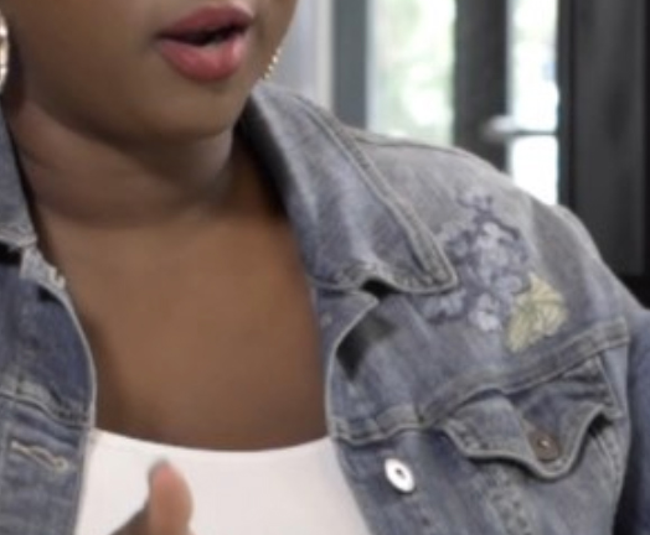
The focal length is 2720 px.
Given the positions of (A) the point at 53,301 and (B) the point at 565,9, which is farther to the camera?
(B) the point at 565,9

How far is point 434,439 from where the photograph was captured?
1562 mm

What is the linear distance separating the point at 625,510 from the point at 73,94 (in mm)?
415

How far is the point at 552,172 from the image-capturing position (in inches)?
117

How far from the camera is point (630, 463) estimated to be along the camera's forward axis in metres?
1.65

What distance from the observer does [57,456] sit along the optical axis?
1.49 meters

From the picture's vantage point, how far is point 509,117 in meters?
3.03

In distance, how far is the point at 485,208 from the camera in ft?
5.58

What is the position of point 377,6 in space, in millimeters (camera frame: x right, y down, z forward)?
(61, -300, 3129)

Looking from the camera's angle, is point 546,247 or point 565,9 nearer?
point 546,247

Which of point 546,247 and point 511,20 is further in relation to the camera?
point 511,20

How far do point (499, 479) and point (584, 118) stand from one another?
1336 millimetres

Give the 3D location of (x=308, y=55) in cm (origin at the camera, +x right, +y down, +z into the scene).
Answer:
(-2, -25, 317)

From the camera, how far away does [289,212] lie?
1.68m

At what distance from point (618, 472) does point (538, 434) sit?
0.18ft

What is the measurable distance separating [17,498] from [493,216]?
0.39 m

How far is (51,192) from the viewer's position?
1680 millimetres

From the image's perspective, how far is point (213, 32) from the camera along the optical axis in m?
1.56

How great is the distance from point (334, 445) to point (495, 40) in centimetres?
152

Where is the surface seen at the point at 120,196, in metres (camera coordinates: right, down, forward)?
(-0.13, -0.04, 1.68)
